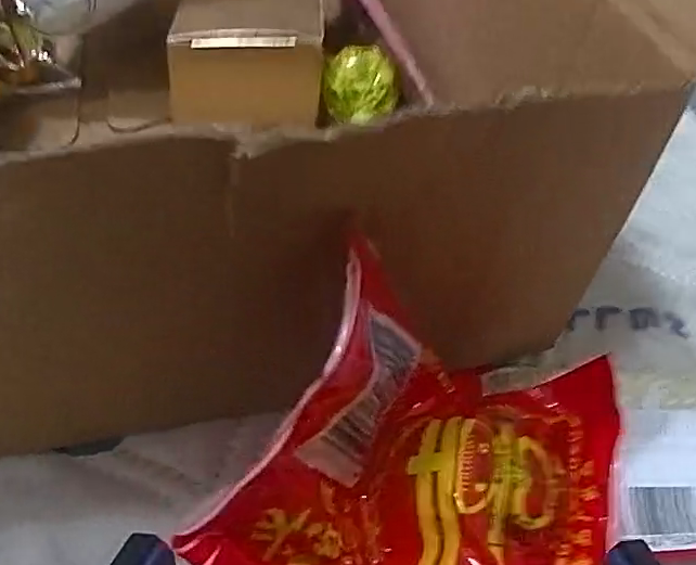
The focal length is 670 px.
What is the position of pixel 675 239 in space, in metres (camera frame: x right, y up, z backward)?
(0.111, 0.017, -0.207)

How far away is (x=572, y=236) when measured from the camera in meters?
0.129

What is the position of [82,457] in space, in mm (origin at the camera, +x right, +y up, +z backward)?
(-60, -38, -137)

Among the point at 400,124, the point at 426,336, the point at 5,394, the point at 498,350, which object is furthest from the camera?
the point at 498,350

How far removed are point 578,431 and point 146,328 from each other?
89 millimetres

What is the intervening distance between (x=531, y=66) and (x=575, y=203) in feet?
0.210

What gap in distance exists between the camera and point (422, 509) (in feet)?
0.362

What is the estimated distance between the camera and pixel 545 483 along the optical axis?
0.387 feet

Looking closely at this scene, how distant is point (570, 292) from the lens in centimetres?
15.0

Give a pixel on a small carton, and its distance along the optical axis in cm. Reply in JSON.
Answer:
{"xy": [245, 43], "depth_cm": 17.6}

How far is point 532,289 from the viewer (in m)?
0.140

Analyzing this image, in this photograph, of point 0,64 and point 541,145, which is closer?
point 541,145

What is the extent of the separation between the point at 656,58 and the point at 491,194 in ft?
0.174

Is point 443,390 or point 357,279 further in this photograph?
point 443,390

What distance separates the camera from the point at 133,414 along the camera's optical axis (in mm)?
130

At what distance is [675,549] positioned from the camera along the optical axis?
0.133 metres

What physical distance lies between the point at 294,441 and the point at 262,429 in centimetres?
5.5

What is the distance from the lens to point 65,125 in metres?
0.200

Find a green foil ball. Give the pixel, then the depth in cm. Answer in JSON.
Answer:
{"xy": [362, 81], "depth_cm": 19.8}
